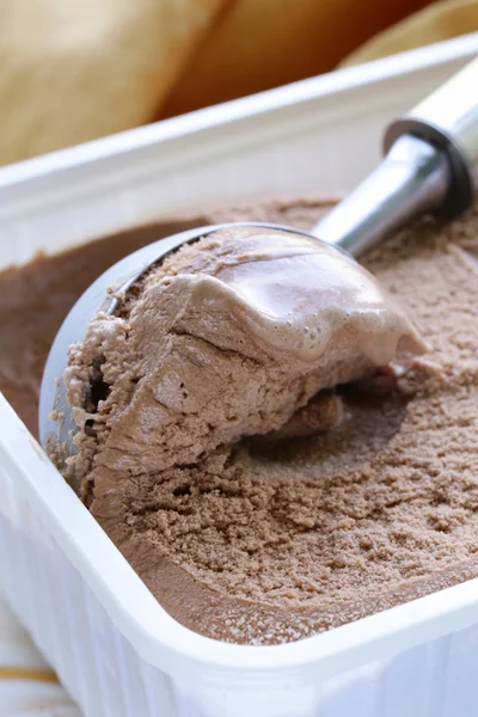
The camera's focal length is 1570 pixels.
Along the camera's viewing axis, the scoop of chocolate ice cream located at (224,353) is 26.7 cm out.
